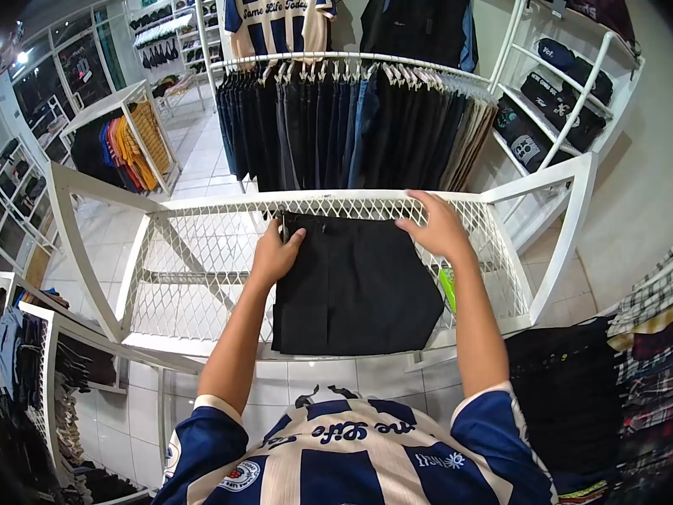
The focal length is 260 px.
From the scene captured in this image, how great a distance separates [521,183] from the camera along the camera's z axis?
1.552 feet

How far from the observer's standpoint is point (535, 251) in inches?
69.63

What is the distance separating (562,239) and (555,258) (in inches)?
1.74

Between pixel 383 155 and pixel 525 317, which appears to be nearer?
pixel 525 317

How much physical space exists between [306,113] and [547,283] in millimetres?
1171

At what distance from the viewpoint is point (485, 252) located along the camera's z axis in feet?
1.820

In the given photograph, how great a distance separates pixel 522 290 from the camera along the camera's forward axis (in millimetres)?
501

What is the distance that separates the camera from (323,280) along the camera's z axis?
0.450 meters

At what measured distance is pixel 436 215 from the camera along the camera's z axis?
1.271ft

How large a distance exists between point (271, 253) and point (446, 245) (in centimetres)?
27.5

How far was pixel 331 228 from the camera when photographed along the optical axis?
0.515 metres

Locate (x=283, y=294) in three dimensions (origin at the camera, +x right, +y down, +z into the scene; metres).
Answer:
(-0.091, 0.072, 0.433)

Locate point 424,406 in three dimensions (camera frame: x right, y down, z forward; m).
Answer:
(0.524, 0.921, 1.290)

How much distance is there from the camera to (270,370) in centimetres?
135.7

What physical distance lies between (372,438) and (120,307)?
0.581m

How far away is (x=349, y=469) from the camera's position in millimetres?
224

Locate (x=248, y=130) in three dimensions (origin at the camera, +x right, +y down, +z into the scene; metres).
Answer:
(-0.433, -0.592, 1.112)

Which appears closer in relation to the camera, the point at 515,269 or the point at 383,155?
the point at 515,269

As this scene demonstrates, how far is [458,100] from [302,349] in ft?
4.332

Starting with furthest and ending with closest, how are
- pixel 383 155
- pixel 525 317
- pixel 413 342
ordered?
1. pixel 383 155
2. pixel 525 317
3. pixel 413 342

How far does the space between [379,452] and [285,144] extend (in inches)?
53.12

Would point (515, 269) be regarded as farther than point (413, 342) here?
Yes

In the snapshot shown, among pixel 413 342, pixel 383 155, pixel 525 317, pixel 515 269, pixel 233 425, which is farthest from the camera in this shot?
pixel 383 155
